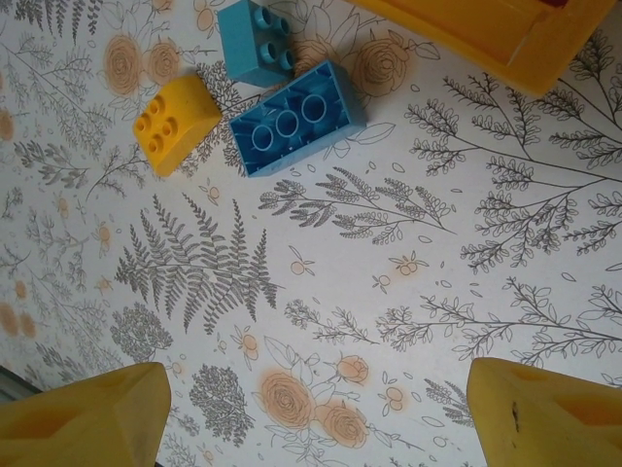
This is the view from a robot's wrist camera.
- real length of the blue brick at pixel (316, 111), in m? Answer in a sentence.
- It measures roughly 0.066 m.
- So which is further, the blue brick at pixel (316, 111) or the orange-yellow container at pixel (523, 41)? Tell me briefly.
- Farther: the blue brick
